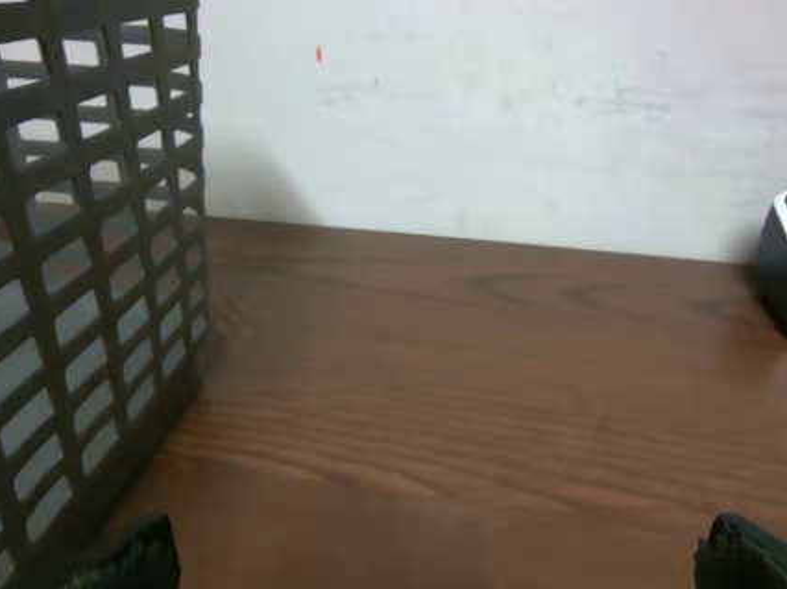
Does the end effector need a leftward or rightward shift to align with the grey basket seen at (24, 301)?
Left, that's it.
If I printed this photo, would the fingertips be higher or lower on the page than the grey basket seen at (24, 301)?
In the photo, the fingertips appear lower than the grey basket seen at (24, 301).
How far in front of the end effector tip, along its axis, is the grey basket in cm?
Approx. 12.6 centimetres.
